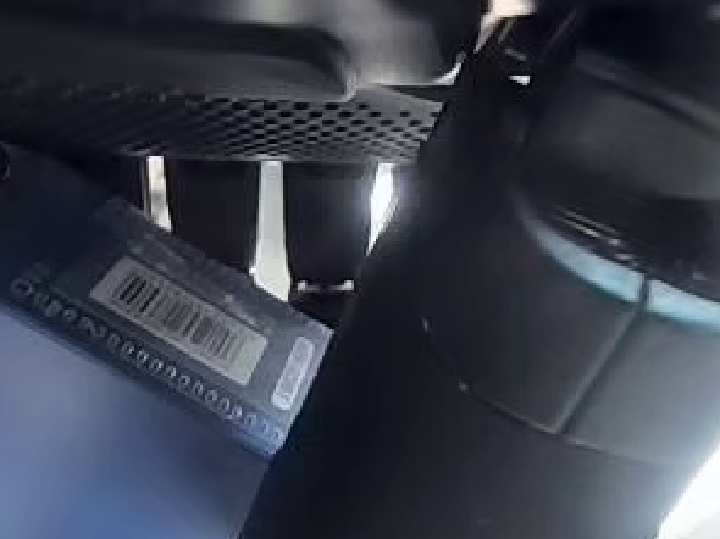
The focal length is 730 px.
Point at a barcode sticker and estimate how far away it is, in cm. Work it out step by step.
Position in the image: (133, 289)
Endpoints: (106, 275), (258, 364)
Apparent size = sqrt((258 - 106)**2 + (364 - 275)**2) = 176 px
Physical size ~ 2.4 cm
Depth = focal length * physical size / apparent size = 730 * 2.4 / 176 = 10.0 cm
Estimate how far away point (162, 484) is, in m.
0.10
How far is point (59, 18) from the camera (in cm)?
5.1
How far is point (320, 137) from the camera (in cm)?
9.0
